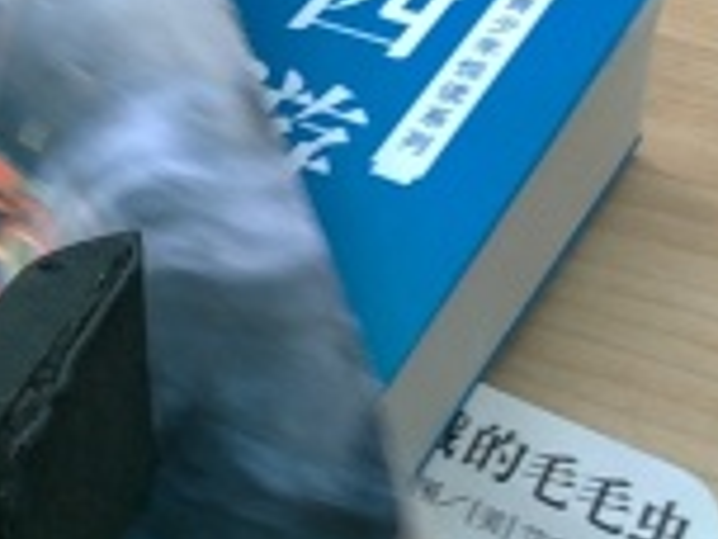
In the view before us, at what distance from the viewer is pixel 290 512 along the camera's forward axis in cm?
11.4

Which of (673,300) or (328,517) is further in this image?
(673,300)

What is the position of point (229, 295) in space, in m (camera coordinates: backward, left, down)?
(-0.125, 0.016, 0.003)

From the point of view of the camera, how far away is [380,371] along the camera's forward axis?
4.81 inches

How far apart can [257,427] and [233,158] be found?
0.119 ft

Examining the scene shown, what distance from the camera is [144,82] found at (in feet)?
0.456

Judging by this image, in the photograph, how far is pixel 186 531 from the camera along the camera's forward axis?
104 millimetres

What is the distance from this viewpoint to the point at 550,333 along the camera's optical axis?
17.4 centimetres

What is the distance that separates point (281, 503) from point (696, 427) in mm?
76

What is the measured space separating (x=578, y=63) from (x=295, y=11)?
0.154ft

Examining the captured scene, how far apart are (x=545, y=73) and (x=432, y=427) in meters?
0.053

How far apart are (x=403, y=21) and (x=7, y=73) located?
5.9 centimetres

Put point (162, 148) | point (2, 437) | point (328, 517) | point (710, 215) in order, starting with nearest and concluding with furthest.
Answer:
point (2, 437) < point (328, 517) < point (162, 148) < point (710, 215)

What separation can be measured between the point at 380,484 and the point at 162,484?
0.025 m

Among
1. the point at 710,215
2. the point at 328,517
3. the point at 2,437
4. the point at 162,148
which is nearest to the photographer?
the point at 2,437

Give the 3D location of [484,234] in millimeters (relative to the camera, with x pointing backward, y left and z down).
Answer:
(-132, -16, -5)

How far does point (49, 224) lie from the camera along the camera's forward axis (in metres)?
0.133

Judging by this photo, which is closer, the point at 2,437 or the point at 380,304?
the point at 2,437

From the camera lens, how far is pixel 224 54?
0.139m

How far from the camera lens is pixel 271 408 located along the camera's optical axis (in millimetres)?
118

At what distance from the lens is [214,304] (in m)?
0.124

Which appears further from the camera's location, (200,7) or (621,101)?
(621,101)

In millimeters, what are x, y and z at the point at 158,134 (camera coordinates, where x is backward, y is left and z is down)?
(-136, 26, -18)
